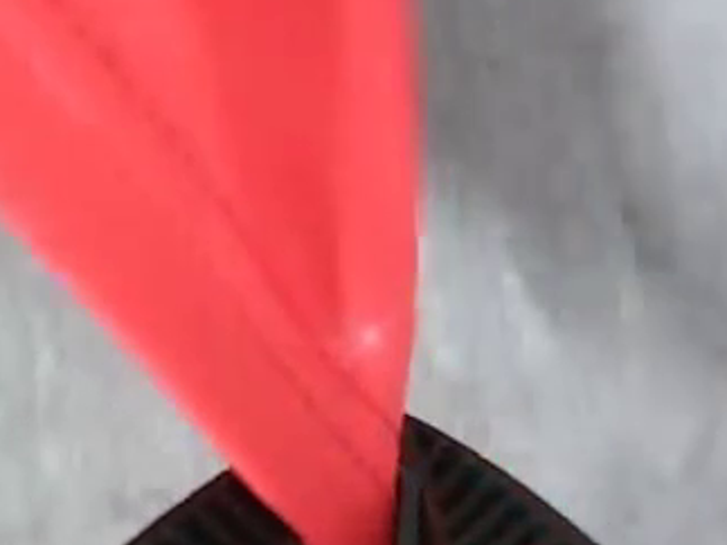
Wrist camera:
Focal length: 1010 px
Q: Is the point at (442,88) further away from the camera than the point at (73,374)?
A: no
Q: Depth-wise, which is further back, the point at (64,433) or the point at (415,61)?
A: the point at (64,433)
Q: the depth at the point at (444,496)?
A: about 118 mm
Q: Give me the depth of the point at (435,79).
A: about 182 mm
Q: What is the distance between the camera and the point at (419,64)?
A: about 181 mm
